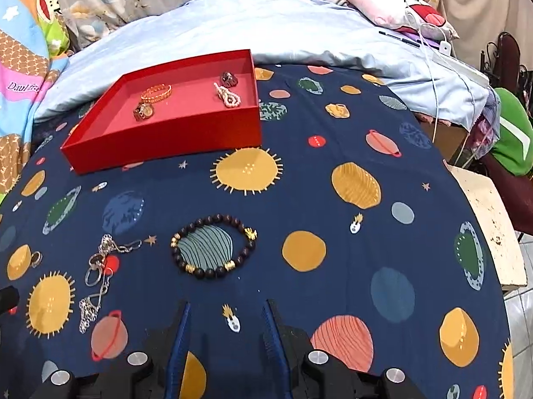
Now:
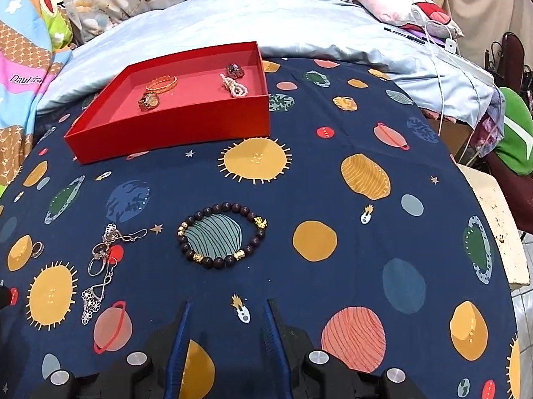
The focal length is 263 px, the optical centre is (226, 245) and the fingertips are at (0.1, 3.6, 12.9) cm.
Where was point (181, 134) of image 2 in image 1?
[175, 145]
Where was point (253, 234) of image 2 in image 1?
[243, 245]
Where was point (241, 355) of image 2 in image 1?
[235, 361]
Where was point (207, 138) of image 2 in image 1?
[200, 148]
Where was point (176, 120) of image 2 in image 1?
[170, 131]
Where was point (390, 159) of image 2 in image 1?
[381, 167]
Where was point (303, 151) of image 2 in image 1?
[295, 161]
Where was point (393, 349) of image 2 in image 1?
[381, 357]
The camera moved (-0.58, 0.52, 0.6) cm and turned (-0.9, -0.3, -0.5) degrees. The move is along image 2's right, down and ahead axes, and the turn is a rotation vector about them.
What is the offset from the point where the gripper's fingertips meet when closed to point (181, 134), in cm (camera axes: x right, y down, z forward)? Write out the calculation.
Match in image 1: (175, 145)
Lens distortion: small
With the camera's turn undone = (175, 145) rotated by (0.9, 0.3, 0.5) degrees = (177, 140)
Parallax in y = 140 − 134 = 6 px, too small to triangulate
Estimated depth ≈ 26.1 cm
Right of the camera ≈ -4.8 cm
Down from the camera ≈ -11.9 cm
From the fingertips = (right, down, depth) − fingertips = (-4.8, -11.9, 26.1) − (0.1, 3.6, 12.9) = (-4.9, -15.5, 13.2) cm
Between the fingers? no
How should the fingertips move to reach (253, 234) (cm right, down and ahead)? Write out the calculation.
Match in image 1: (243, 245)
Lens distortion: small
With the camera's turn undone = (243, 245) rotated by (0.9, 0.3, 0.5) degrees = (244, 241)
Parallax in x = 244 − 253 = -9 px, too small to triangulate
Estimated depth ≈ 20.3 cm
Right of the camera = (x − centre x) × depth / focal length = (253 − 226) × 20.3 / 263 = 2.1 cm
Down from the camera = (y − centre y) × depth / focal length = (234 − 245) × 20.3 / 263 = -0.8 cm
From the fingertips = (right, down, depth) − fingertips = (2.1, -0.8, 20.3) − (0.1, 3.6, 12.9) = (2.0, -4.4, 7.4) cm
Between the fingers? no
